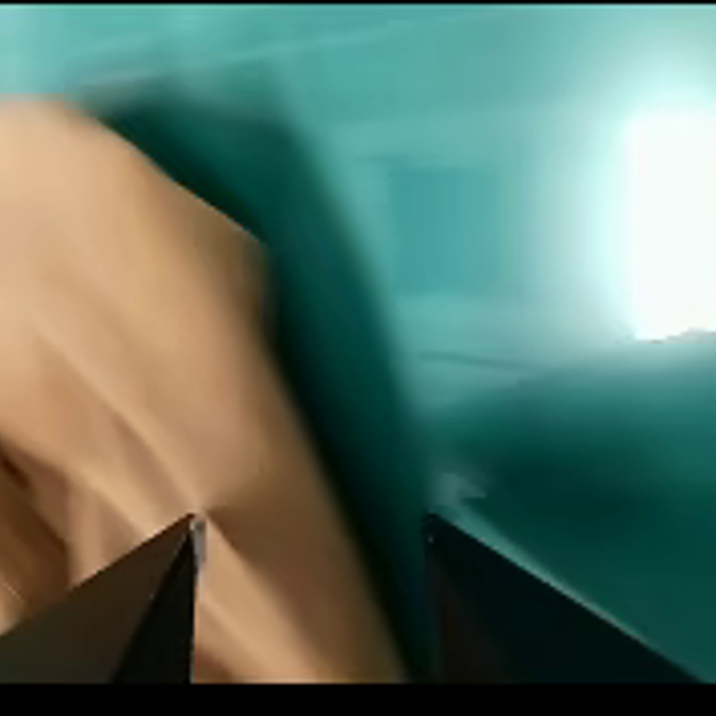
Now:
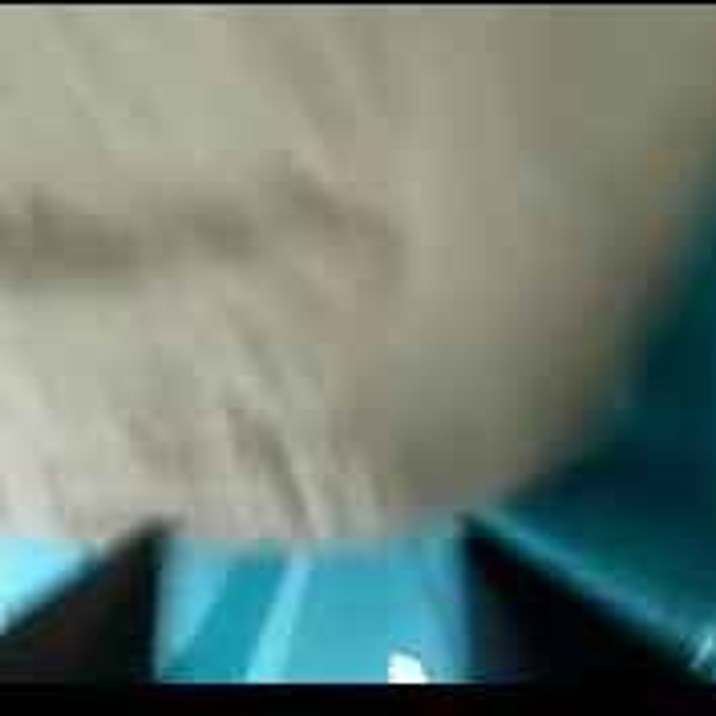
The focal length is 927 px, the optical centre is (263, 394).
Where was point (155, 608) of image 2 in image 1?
on the gripper
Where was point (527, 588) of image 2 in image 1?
on the gripper
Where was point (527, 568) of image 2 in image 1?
on the gripper
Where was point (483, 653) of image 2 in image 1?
on the gripper
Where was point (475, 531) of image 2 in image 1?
on the gripper
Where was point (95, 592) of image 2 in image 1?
on the gripper
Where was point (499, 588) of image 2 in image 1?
on the gripper
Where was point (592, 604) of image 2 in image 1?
on the gripper
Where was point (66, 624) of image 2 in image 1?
on the gripper
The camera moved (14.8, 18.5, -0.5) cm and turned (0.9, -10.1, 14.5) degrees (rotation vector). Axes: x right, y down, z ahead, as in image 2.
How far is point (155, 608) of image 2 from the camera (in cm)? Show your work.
Same point in image 1: it moves with the camera, so can't triangulate
Depth by eye ≈ 14.5 cm
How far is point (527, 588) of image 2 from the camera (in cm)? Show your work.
Same point in image 1: it moves with the camera, so can't triangulate
Depth by eye ≈ 13.3 cm
